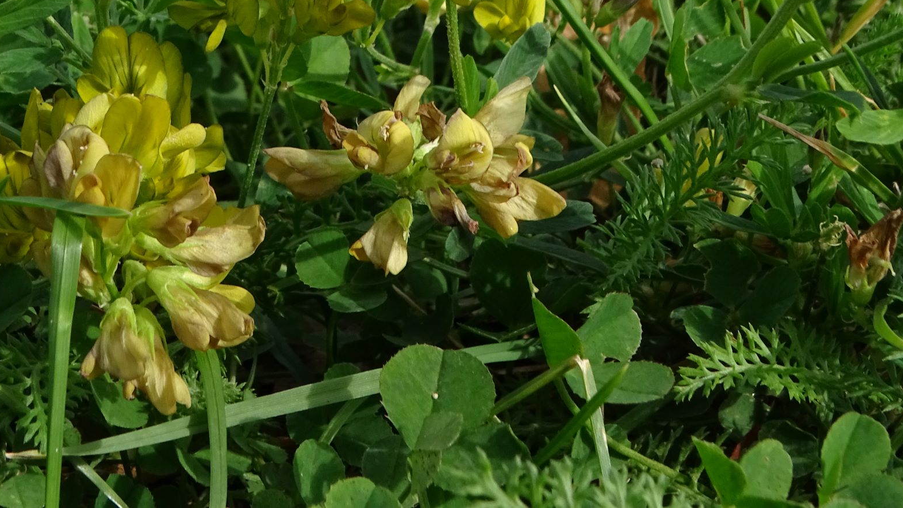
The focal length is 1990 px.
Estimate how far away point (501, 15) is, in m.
0.184
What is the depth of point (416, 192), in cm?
17.5
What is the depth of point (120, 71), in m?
0.178
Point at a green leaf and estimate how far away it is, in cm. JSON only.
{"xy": [10, 15], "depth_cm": 17.9}
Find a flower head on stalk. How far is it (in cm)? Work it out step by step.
Pixel: (427, 167)
Edge pixels: (266, 169), (531, 164)
Size in the image = sqrt((531 - 266)^2 + (169 - 164)^2) = 265 px
Real size ≈ 2.3 cm
Distance = focal length * real size / size in the image = 1990 * 2.3 / 265 = 17.3 cm
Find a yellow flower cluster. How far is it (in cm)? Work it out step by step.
Pixel: (155, 199)
Edge pixels: (95, 44), (188, 401)
Size in the image = sqrt((188 - 95)^2 + (401 - 44)^2) = 369 px
Real size ≈ 3.1 cm
Distance = focal length * real size / size in the image = 1990 * 3.1 / 369 = 16.7 cm
